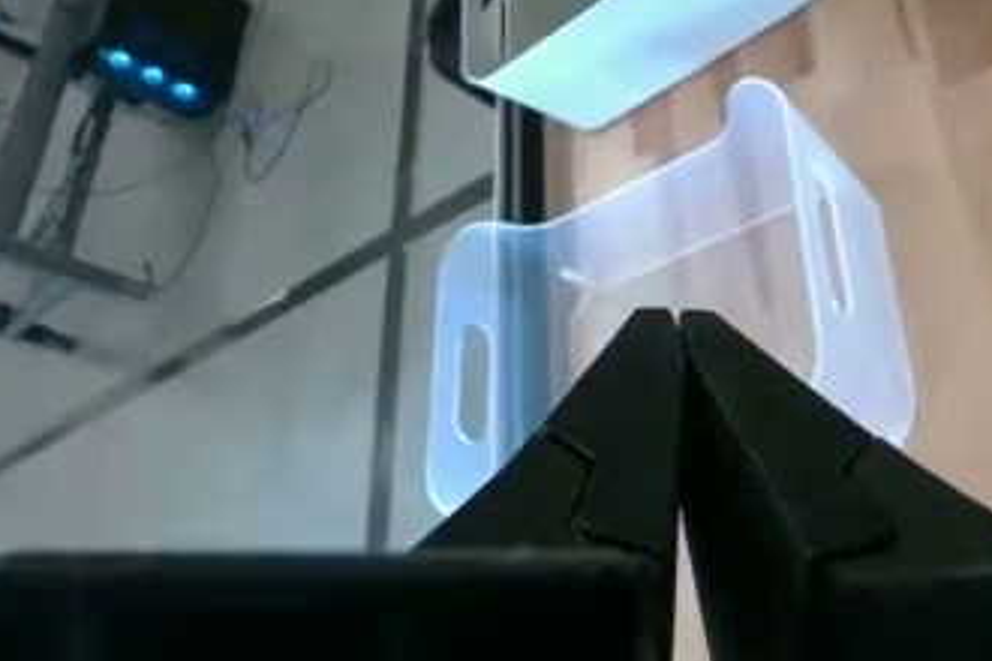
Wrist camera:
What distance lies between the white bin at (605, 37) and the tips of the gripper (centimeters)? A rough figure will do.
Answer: 39
